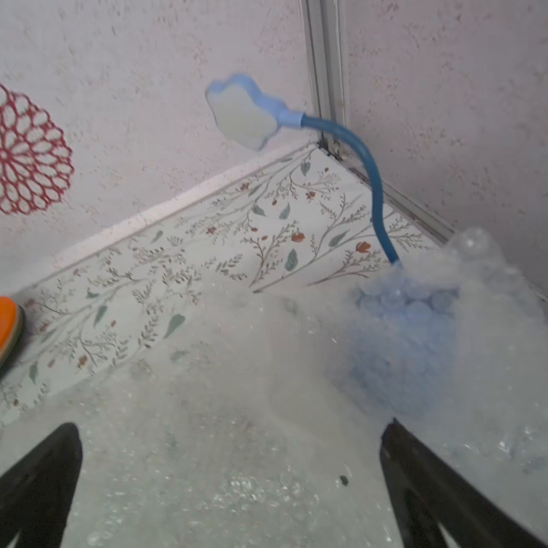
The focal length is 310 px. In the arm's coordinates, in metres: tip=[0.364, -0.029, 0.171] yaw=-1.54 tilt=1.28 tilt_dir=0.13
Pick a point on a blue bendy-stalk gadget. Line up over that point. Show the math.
Blue bendy-stalk gadget: at (243, 117)
Where the gripper would land: (314, 529)
Error right in the image ≈ 0.017 m (measured parallel to the ground, though from here the point appears left of the landing spot)
Error up in the image ≈ 0.167 m
Image right, in the arm's axes = (cos(yaw), sin(yaw)) = (cos(-1.54), sin(-1.54)) = (0.031, -1.000)
Image up, in the arm's axes = (-sin(yaw), cos(yaw)) = (1.000, 0.031)
Move = error right × image right + error up × image up = 0.017 × (0.031, -1.000) + 0.167 × (1.000, 0.031) = (0.168, -0.012) m
Target = tip + move = (0.364, -0.029) + (0.168, -0.012) = (0.532, -0.041) m
Distance to move = √(0.168² + (-0.012)²) = 0.168 m
Lined up already (within 0.02 m)? 0.168 ≥ 0.02, so no
